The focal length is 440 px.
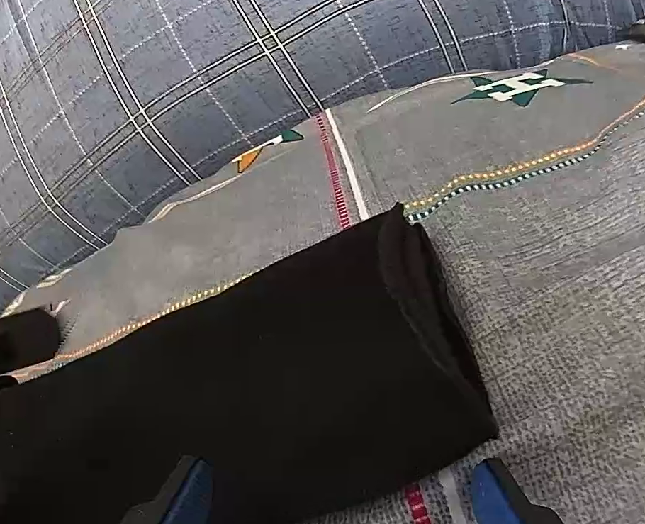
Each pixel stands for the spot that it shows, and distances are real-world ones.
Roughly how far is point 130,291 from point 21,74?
0.379m

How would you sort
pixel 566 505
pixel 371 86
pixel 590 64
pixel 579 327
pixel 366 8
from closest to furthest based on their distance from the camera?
pixel 566 505 < pixel 579 327 < pixel 590 64 < pixel 366 8 < pixel 371 86

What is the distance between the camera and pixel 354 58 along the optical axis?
1.371 feet

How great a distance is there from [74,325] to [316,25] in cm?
36.0

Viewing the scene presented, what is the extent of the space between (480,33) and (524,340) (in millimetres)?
390

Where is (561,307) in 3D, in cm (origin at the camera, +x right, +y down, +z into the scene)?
(8.7, 1.3, 14.1)

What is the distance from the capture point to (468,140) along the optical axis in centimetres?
26.1

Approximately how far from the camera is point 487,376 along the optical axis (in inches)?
5.42

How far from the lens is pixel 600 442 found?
0.106 meters

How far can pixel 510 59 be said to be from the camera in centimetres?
41.2

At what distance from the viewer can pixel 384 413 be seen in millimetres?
125

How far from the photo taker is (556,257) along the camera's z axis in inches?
6.23

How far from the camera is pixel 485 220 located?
7.59 inches

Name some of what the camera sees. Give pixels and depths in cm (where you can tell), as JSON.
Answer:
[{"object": "large blue plaid pillow", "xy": [277, 0], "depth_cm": 39.5}, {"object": "pants", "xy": [242, 369]}]

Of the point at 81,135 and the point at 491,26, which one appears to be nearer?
the point at 491,26

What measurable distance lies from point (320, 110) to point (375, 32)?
103 millimetres

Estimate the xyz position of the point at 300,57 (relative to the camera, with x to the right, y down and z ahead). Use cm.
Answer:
(-2.4, -21.4, 41.8)

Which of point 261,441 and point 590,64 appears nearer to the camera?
point 261,441
